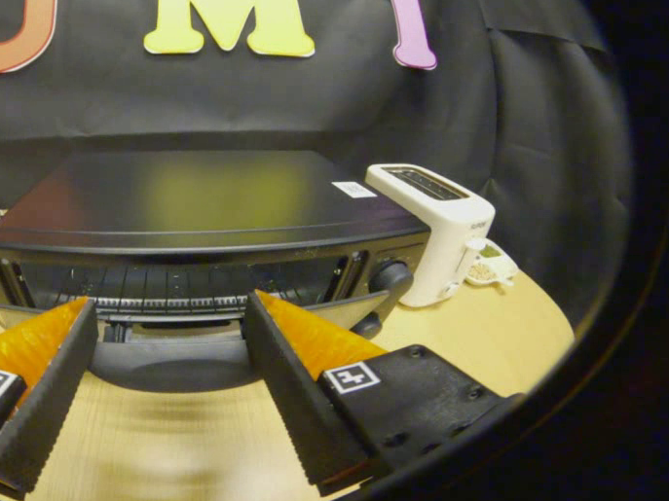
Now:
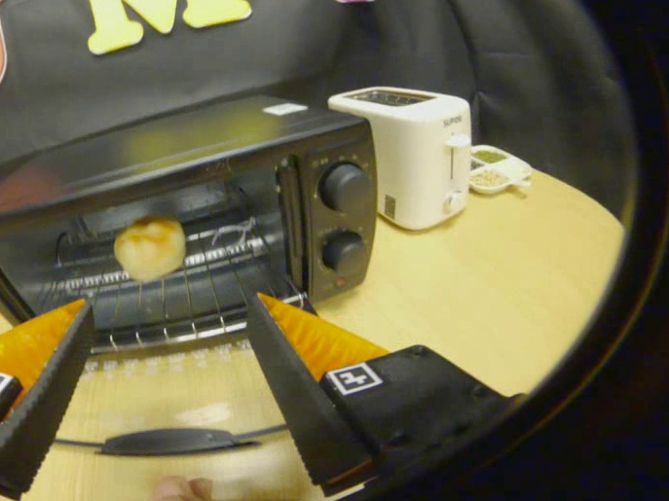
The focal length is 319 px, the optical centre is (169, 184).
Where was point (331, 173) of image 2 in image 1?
[386, 269]
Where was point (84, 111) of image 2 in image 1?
[119, 110]
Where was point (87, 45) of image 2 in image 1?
[142, 41]
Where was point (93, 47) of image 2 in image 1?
[148, 45]
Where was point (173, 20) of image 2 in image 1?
[237, 40]
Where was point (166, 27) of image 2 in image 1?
[227, 45]
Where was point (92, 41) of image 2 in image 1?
[149, 38]
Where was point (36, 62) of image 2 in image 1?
[83, 44]
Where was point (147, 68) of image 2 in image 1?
[195, 82]
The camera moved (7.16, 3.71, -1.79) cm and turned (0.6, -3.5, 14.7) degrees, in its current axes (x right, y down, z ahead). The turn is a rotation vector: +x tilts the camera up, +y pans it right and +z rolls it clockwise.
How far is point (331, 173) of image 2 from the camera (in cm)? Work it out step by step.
In image 1: (386, 269)
Lens distortion: too large to triangulate
Depth ~ 19.2 cm
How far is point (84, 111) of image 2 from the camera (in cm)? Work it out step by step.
In image 1: (119, 110)
Lens distortion: too large to triangulate
Depth ~ 58.3 cm
